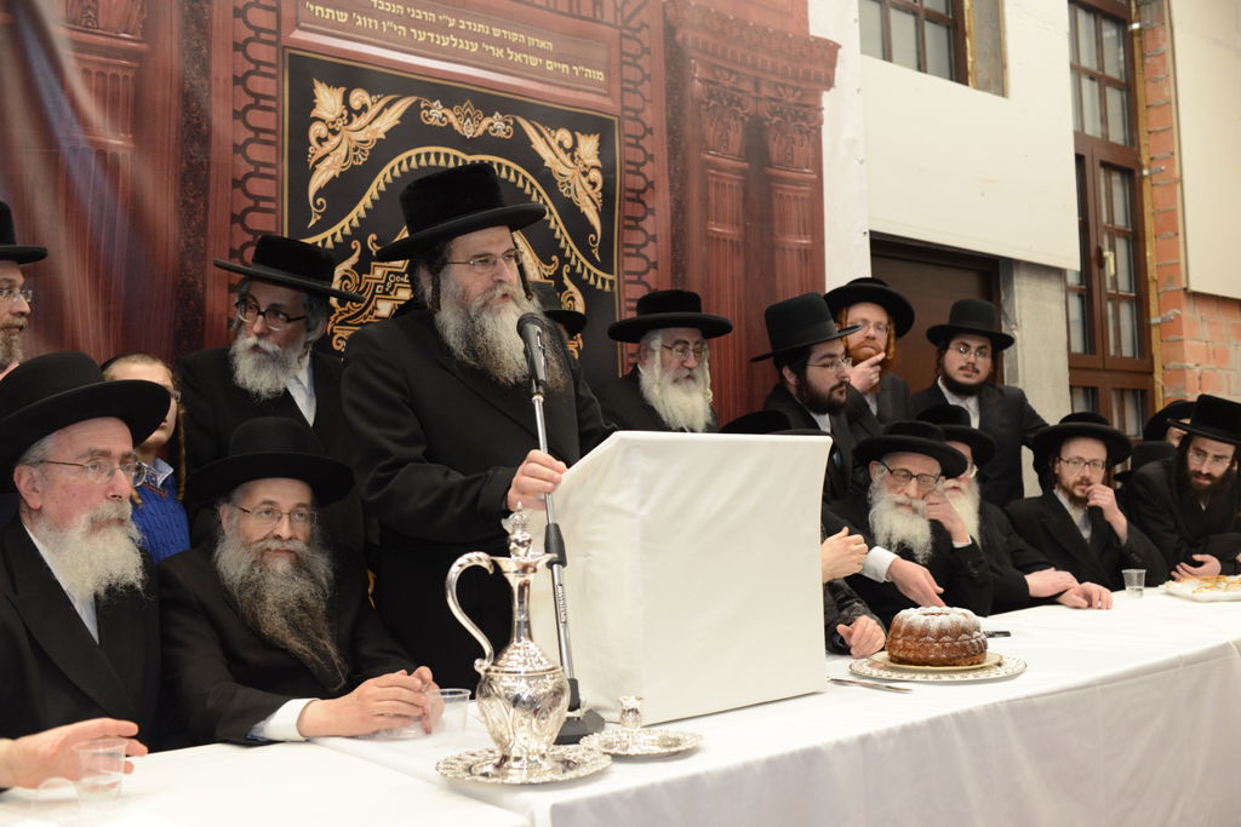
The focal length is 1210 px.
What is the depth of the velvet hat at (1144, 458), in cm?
480.0
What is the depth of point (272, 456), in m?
2.36
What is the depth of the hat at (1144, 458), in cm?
480.0
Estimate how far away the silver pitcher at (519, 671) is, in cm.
181.0
